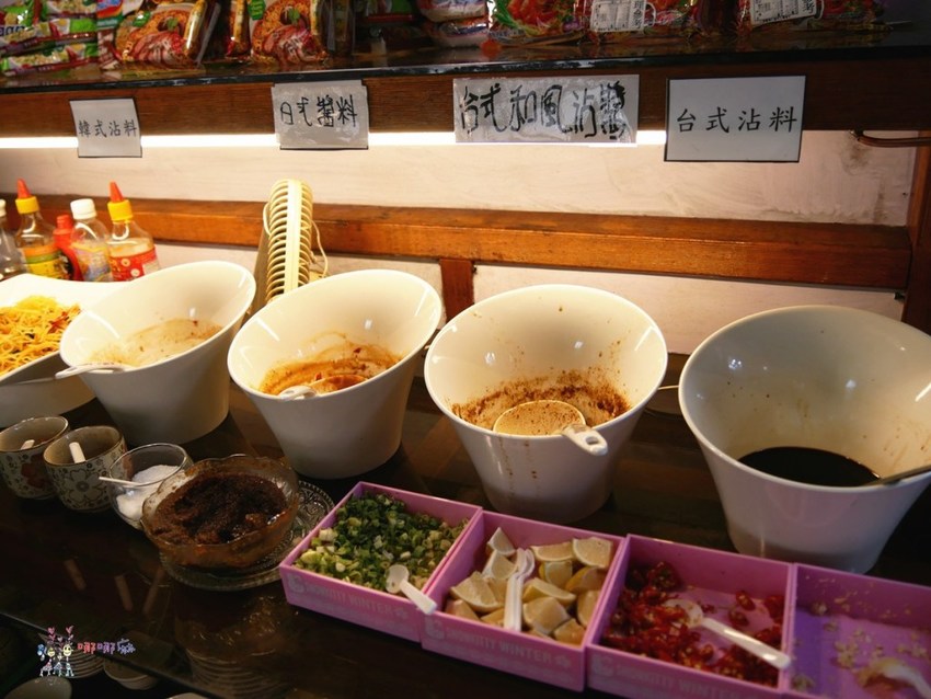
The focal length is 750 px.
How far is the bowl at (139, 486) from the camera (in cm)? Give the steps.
Endpoints: (179, 445), (123, 520)
True span ≈ 9.7 cm
Span in the image = sqrt((179 - 123)^2 + (520 - 445)^2) = 94 px
Distance = focal length * true span / span in the image = 750 * 9.7 / 94 = 77.4 cm
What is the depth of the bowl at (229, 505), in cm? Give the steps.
Endpoints: (142, 511), (297, 511)
True span ≈ 15.3 cm
Span in the image = 297 - 142 = 155 px
Distance = focal length * true span / span in the image = 750 * 15.3 / 155 = 74.0 cm
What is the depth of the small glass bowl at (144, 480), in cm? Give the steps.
Endpoints: (179, 445), (123, 520)
True span ≈ 9.7 cm
Span in the image = sqrt((179 - 123)^2 + (520 - 445)^2) = 94 px
Distance = focal length * true span / span in the image = 750 * 9.7 / 94 = 77.4 cm
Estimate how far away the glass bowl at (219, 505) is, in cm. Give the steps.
Endpoints: (142, 512), (297, 511)
True span ≈ 15.3 cm
Span in the image = sqrt((297 - 142)^2 + (512 - 511)^2) = 155 px
Distance = focal length * true span / span in the image = 750 * 15.3 / 155 = 74.0 cm
